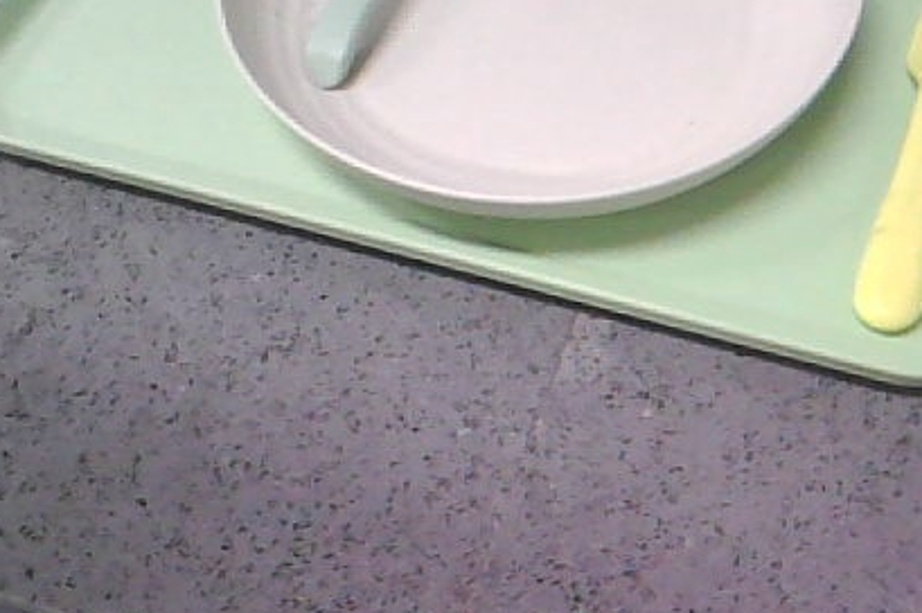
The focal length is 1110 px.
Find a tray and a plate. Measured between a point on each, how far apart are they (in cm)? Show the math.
Tray: at (95, 68), depth ≈ 40.2 cm
Plate: at (562, 68), depth ≈ 39.8 cm
Offset in the image plane ≈ 16.8 cm
Depth offset = 40.2 - 39.8 = 0.4 cm
Straight-line distance = √(offset in the image plane² + depth offset²) = √(16.8² + 0.4²) = 16.8 cm
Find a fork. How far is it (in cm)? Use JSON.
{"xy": [893, 282], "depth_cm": 34.4}
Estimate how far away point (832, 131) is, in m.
0.38
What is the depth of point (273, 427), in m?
0.33
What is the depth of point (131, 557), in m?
0.31
